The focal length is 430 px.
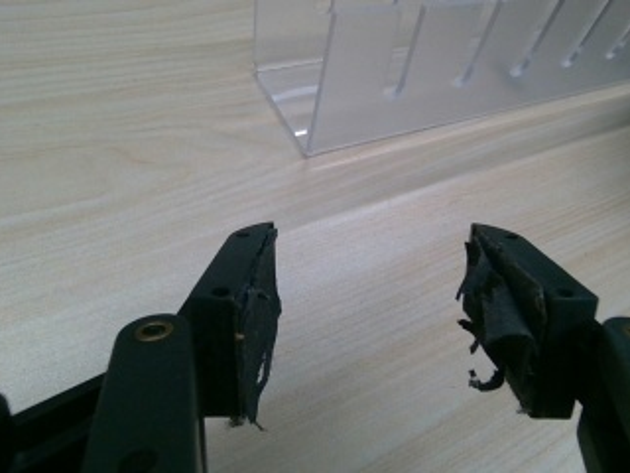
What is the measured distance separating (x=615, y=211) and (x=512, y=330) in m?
0.182

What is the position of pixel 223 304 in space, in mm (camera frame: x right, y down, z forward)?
(-15, 11, 73)

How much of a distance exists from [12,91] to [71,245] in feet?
0.296

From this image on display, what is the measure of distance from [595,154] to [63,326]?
0.271 m

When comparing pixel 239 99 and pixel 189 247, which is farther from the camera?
pixel 239 99

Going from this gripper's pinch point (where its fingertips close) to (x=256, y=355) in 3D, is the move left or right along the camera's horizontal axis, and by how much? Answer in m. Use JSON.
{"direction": "left", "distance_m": 0.027}

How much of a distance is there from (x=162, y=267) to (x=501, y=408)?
5.16 inches

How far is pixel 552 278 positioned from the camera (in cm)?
7.6

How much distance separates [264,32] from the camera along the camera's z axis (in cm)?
20.7

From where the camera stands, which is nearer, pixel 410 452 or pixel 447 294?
pixel 410 452

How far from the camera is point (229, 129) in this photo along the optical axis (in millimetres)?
203

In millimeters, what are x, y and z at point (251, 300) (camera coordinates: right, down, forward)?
(-12, 12, 79)

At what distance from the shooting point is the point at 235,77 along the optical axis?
0.225 metres

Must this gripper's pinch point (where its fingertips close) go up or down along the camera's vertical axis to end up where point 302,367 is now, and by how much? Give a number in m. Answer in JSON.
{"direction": "down", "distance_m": 0.037}

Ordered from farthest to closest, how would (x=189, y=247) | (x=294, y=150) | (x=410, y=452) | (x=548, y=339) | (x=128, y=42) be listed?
(x=128, y=42)
(x=294, y=150)
(x=189, y=247)
(x=410, y=452)
(x=548, y=339)

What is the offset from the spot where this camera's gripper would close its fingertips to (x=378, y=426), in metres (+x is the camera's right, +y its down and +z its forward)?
(0.005, 0.054, 0.025)

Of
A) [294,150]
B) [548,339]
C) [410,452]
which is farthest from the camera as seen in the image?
[294,150]

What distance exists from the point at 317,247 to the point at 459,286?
0.060 metres

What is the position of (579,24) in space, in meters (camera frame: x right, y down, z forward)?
(0.130, -0.104, 0.201)

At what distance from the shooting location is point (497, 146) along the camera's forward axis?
226 mm

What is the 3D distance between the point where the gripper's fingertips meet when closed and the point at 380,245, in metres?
0.067

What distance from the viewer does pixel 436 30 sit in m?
0.164

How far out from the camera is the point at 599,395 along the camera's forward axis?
6.7 cm

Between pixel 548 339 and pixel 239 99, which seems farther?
pixel 239 99

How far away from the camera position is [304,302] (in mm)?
159

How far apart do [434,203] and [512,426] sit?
97 mm

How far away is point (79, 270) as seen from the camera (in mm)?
153
